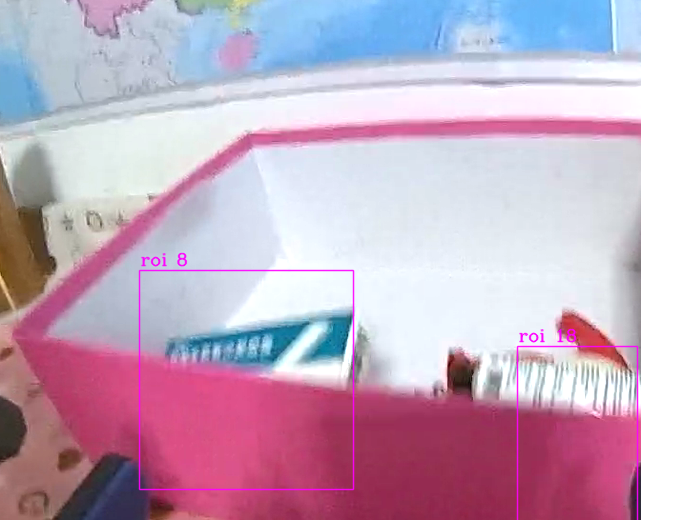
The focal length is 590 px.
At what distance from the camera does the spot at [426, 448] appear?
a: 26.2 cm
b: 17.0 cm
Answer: b
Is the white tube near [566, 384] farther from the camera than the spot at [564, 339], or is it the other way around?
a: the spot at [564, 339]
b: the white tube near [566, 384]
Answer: a
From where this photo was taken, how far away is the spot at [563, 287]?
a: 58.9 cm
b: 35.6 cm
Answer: b
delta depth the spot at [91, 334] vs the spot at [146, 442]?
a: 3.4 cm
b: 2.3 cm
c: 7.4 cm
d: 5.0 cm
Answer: d
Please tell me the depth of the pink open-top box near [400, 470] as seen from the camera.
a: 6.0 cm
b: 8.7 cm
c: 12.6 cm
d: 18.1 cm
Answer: d
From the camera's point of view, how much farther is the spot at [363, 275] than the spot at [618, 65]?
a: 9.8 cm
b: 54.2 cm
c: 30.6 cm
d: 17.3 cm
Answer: a
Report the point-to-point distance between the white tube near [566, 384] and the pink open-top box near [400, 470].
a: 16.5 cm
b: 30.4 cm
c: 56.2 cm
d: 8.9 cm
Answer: d
